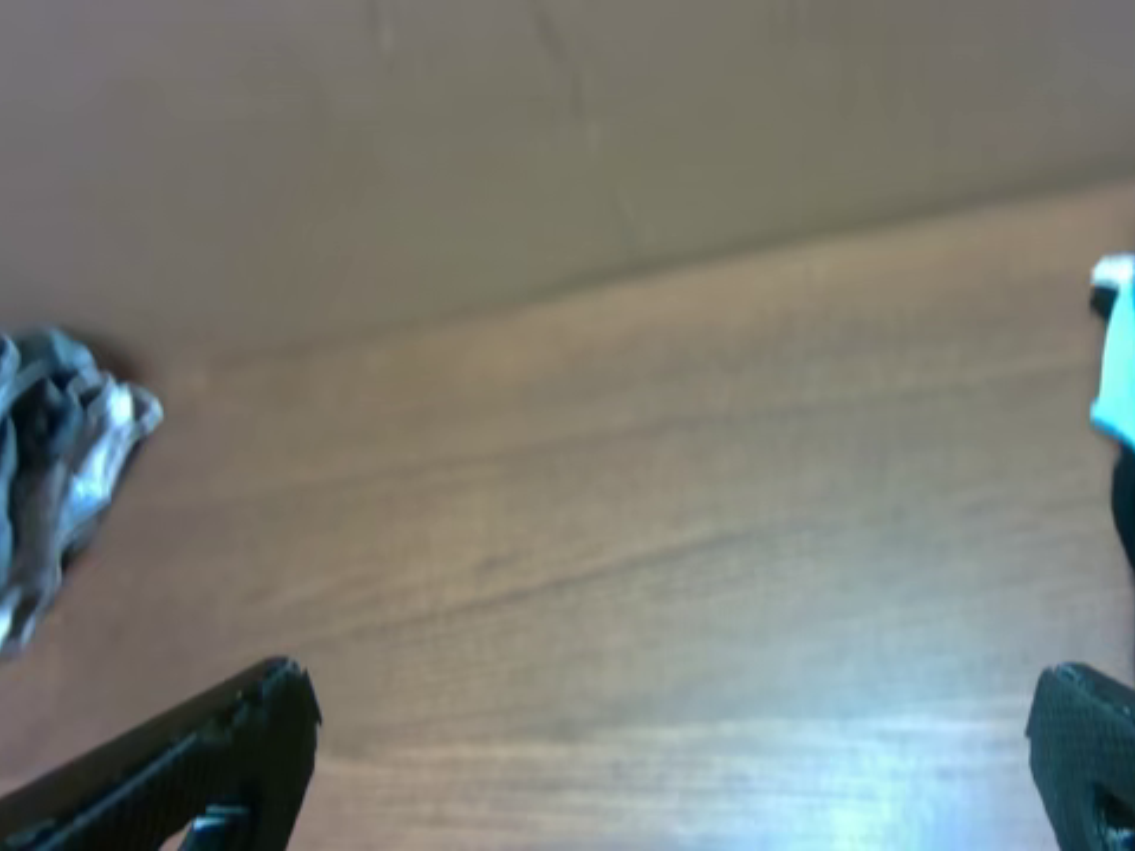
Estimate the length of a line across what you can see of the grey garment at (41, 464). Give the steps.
True span ≈ 23.6 cm
Edge pixels: (41, 332), (41, 611)
Span in pixels = 611 - 332 = 279 px
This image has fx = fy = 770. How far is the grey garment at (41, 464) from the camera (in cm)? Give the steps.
Depth = focal length * true span / span in pixels = 770 * 23.6 / 279 = 65.1 cm
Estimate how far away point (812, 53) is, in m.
0.510
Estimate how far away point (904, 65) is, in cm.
51.8
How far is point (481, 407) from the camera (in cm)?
61.1
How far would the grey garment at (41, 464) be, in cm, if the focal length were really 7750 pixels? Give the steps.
Depth = focal length * true span / span in pixels = 7750 * 23.6 / 279 = 655.6 cm
